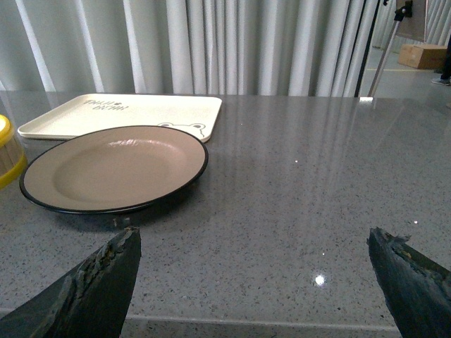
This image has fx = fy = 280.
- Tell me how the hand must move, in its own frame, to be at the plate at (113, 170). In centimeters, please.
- 16.5 cm to the left / 12.4 cm down / 26.3 cm forward
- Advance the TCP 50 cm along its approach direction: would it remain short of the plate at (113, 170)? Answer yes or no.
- no
